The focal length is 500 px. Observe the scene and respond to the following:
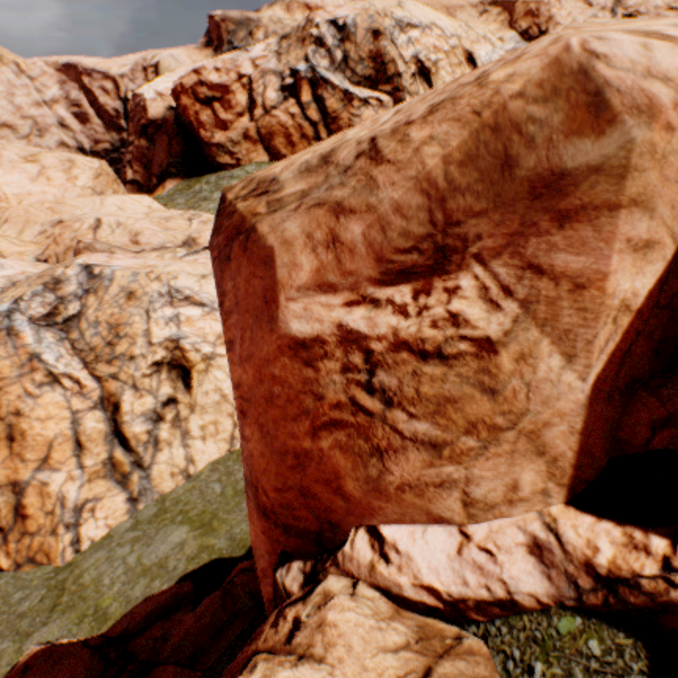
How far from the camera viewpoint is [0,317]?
55.6 ft

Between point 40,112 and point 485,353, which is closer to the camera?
point 485,353

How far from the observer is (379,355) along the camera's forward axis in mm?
2918

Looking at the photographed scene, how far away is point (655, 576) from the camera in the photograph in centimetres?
232

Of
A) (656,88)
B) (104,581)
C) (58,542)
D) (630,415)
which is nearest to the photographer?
(656,88)

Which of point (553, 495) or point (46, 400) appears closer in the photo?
point (553, 495)

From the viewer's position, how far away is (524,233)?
2724 mm

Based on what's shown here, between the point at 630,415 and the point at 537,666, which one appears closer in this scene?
the point at 537,666

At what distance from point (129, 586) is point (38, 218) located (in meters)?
34.4

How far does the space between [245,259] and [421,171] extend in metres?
1.48

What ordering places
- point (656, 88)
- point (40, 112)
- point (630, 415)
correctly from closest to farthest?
point (656, 88) → point (630, 415) → point (40, 112)

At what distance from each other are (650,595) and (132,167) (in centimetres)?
7047

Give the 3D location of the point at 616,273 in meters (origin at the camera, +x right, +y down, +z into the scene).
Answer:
(1.49, -0.35, 2.59)

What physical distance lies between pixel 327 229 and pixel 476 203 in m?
0.86

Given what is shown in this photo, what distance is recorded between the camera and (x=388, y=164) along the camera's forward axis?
2.76 metres

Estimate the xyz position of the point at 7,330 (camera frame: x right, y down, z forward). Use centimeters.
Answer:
(-1049, -34, 1660)

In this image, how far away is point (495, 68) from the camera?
274 centimetres

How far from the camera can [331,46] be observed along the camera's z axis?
2044 inches

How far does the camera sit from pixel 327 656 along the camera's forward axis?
8.82ft

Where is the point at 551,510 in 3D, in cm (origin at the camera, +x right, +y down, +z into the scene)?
(119, 95, 281)

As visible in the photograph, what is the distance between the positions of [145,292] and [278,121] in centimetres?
4126

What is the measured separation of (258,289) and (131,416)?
14564 millimetres

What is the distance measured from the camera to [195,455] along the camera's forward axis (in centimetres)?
1732
